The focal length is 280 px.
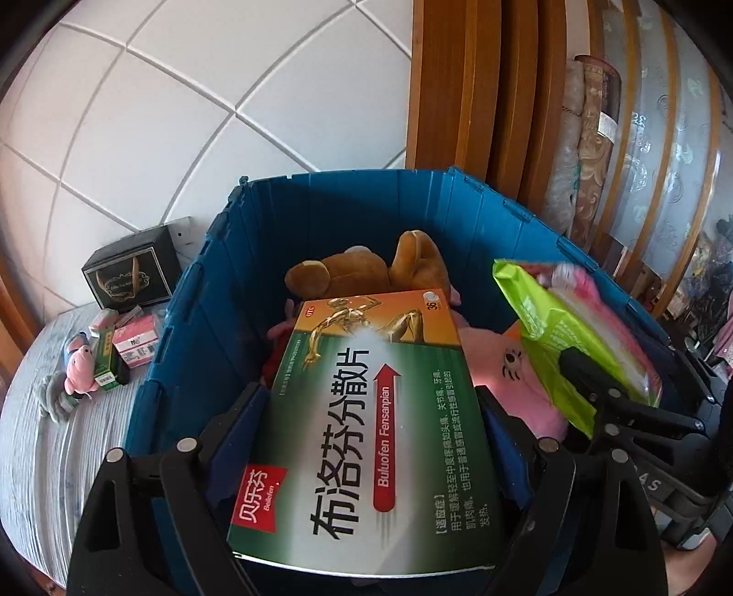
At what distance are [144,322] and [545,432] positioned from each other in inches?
25.16

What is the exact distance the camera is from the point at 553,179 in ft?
2.28

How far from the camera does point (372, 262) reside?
0.962 ft

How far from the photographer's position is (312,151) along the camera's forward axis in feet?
2.06

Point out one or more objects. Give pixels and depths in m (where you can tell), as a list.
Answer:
- open blue crate [197, 321]: 0.175 m
- brown plush [358, 271]: 0.279 m
- small pink plush [80, 367]
- grey striped cloth [55, 449]
- green box [108, 362]
- wipes pack [551, 323]: 0.132 m

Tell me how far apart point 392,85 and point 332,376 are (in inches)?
29.76

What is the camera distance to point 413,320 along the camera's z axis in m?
0.14

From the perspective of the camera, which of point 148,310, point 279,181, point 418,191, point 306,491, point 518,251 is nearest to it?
point 306,491

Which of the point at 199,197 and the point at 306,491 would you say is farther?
the point at 199,197

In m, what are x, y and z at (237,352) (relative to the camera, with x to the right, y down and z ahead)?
(-0.119, 0.040, 0.241)

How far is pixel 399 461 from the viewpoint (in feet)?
0.26

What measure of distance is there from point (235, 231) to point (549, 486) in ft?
1.14

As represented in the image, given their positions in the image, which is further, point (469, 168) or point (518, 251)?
point (469, 168)

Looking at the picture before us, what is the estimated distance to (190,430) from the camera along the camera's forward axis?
0.419 feet

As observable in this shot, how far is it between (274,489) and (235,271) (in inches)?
10.16

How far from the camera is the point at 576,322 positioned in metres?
0.12

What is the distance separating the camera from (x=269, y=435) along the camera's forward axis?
90 mm

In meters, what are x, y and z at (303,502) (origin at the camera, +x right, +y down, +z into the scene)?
(-0.019, 0.058, 0.069)
